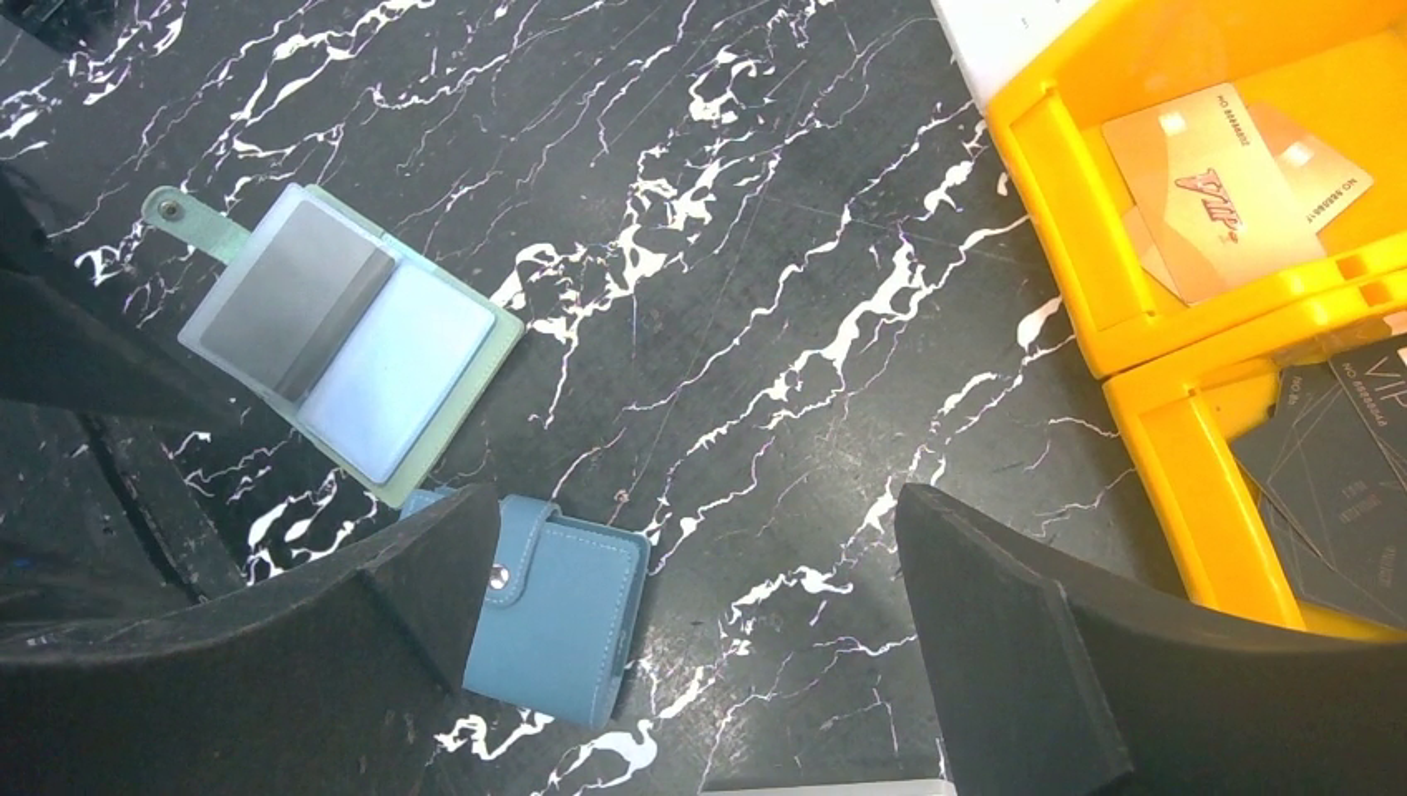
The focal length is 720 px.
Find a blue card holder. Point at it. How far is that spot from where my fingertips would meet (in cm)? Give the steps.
Where the fingertips would meet: at (695, 497), depth: about 14.9 cm
Blue card holder: at (550, 650), depth: about 28.1 cm
Ahead = object depth - fingertip depth = 28.1 - 14.9 = 13.2 cm
Right of the fingertips: about -5.9 cm
Down from the fingertips: about 7.7 cm
Total distance = sqrt(ahead^2 + right^2 + down^2) = sqrt(13.2^2 + (-5.9)^2 + 7.7^2) = 16.4 cm
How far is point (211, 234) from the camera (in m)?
0.388
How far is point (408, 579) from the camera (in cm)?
10.1
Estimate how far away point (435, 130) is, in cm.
37.6
